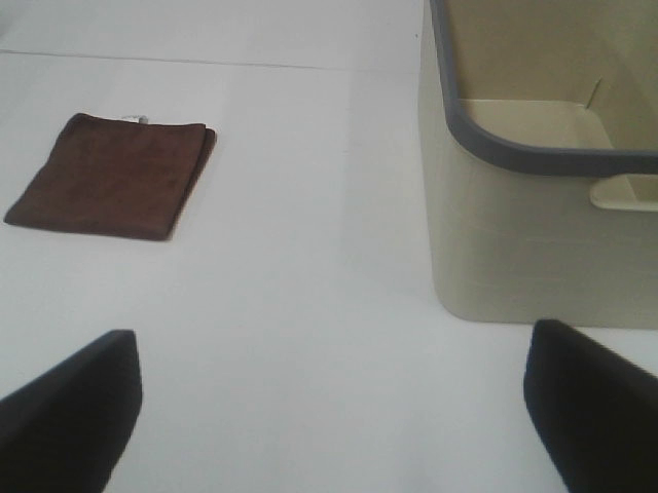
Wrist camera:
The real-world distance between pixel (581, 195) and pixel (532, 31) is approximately 356 mm.
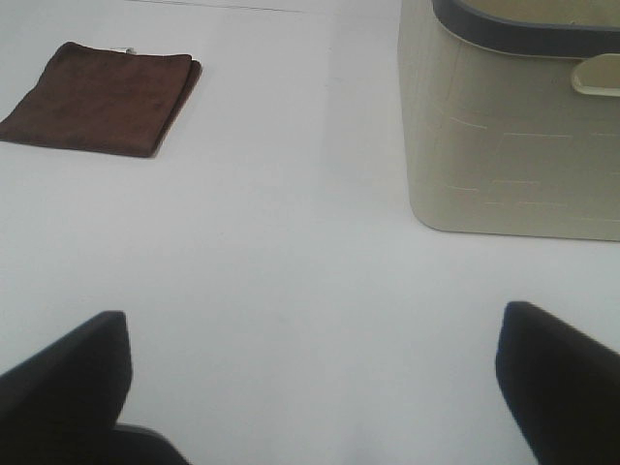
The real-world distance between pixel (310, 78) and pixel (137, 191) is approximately 252 mm.
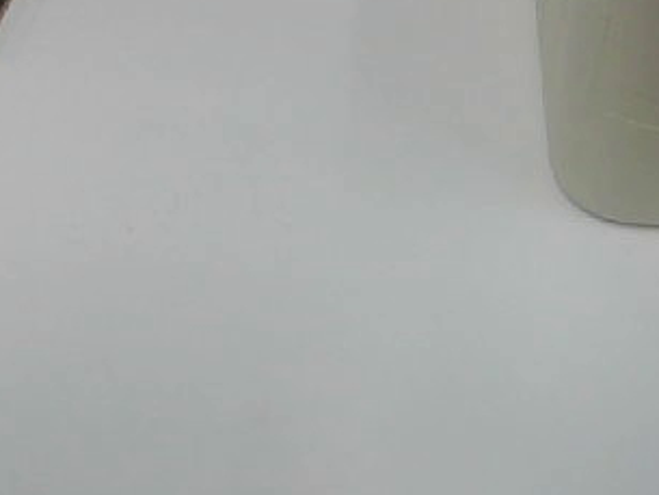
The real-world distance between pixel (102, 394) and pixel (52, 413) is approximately 18 mm.
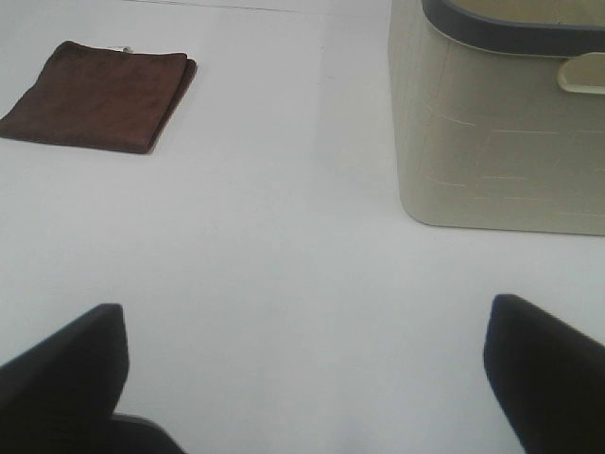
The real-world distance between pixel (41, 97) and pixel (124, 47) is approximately 130 mm.
